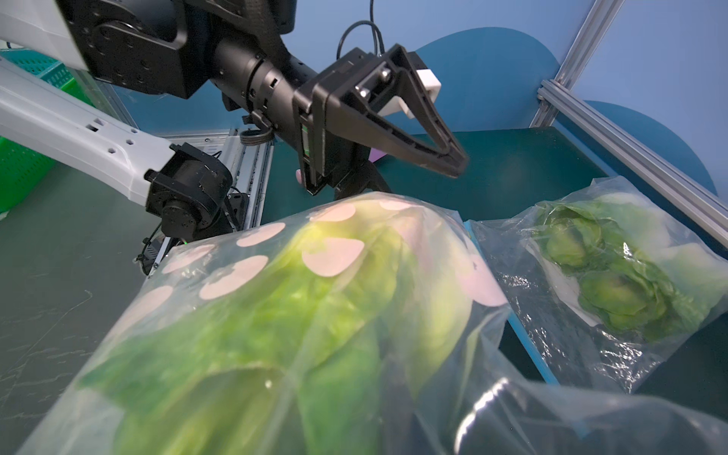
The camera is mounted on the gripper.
I want to know how far the point at (479, 75) is from the camera. Answer in cm. Roughly is fine.
59
the point at (259, 26) further from lens than the point at (604, 293)
no
What's the depth of the point at (230, 65) in this frame, in cm? Roughly is fine.
18
What depth does the camera see the point at (150, 149) at, in cm? Roughly is fine.
27
